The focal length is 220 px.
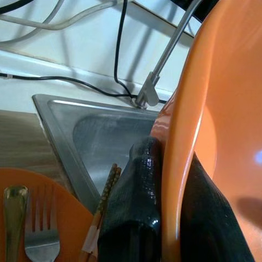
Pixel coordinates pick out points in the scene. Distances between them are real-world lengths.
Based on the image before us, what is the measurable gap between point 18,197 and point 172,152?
0.177 meters

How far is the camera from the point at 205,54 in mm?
61

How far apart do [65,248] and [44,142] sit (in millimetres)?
157

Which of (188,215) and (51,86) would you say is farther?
(51,86)

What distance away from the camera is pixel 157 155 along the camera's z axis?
0.071 meters

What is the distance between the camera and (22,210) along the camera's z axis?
184mm

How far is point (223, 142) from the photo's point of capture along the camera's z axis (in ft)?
0.625

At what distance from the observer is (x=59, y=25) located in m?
0.336

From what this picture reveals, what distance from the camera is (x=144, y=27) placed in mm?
494

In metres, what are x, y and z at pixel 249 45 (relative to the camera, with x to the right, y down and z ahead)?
(0.078, -0.056, 0.141)

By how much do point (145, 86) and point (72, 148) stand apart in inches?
10.59

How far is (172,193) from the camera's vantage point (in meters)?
0.058

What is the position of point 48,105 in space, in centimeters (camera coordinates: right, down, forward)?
(-13.8, -4.3, 37.7)

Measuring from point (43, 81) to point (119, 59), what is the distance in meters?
0.181

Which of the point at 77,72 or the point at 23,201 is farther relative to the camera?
the point at 77,72

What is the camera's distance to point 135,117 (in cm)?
51.1

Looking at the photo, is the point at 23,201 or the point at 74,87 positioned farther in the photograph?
the point at 74,87
